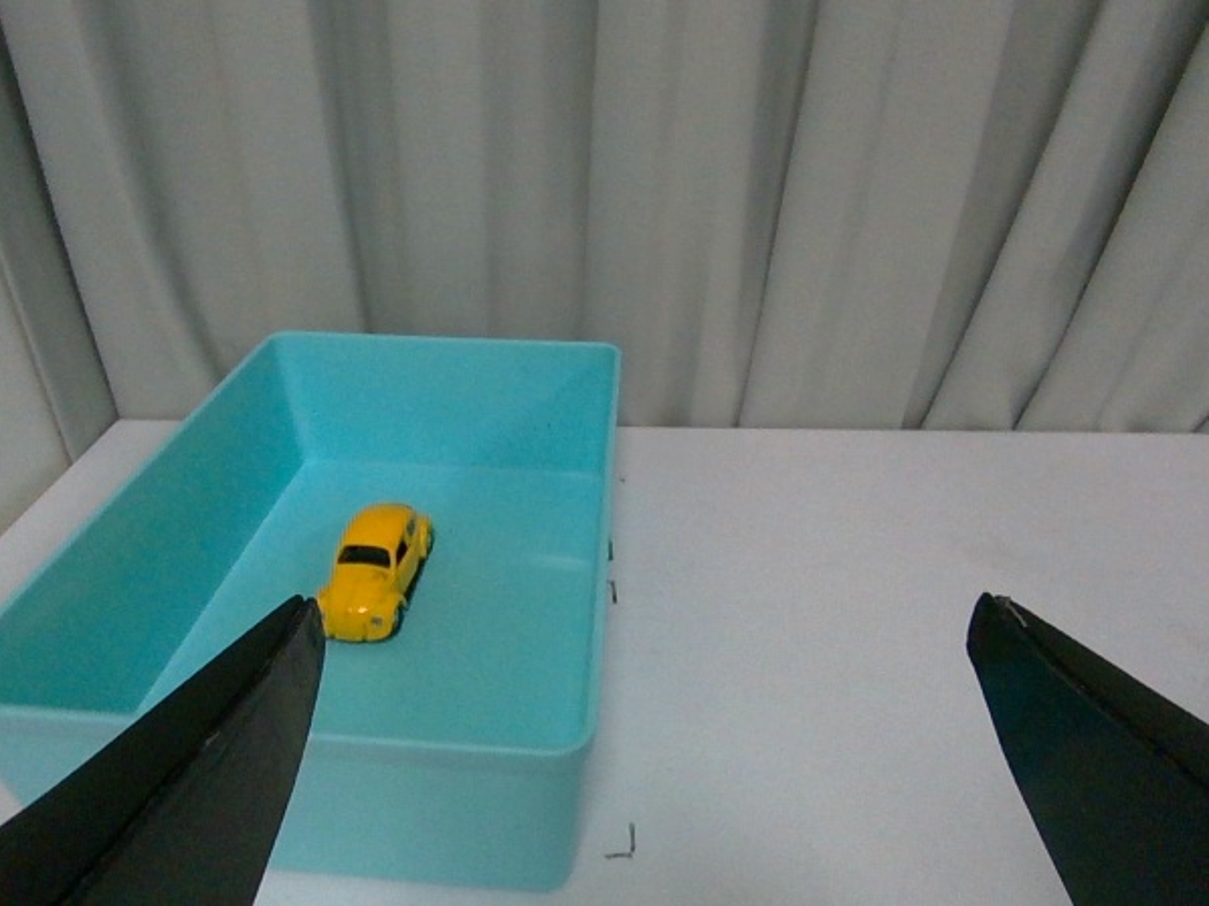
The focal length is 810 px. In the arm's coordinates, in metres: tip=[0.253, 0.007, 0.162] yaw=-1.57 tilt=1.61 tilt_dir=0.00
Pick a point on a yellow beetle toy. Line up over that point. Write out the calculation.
Yellow beetle toy: at (377, 569)
Where the gripper would land: below the picture
Offset right in the picture ≈ -0.100 m
Offset up in the picture ≈ 0.263 m
Picture right, in the arm's axes = (cos(yaw), sin(yaw)) = (cos(-1.57), sin(-1.57)) = (0.001, -1.000)
Picture up, in the arm's axes = (-sin(yaw), cos(yaw)) = (1.000, 0.001)
Move = offset right * picture right + offset up * picture up = -0.100 * (0.001, -1.000) + 0.263 * (1.000, 0.001) = (0.263, 0.100) m
Target = tip + move = (0.253, 0.007) + (0.263, 0.100) = (0.516, 0.107) m
Length of the move = sqrt(0.263^2 + 0.100^2) = 0.281 m
Lined up to begin with (within 0.02 m)? 0.281 >= 0.02, so no
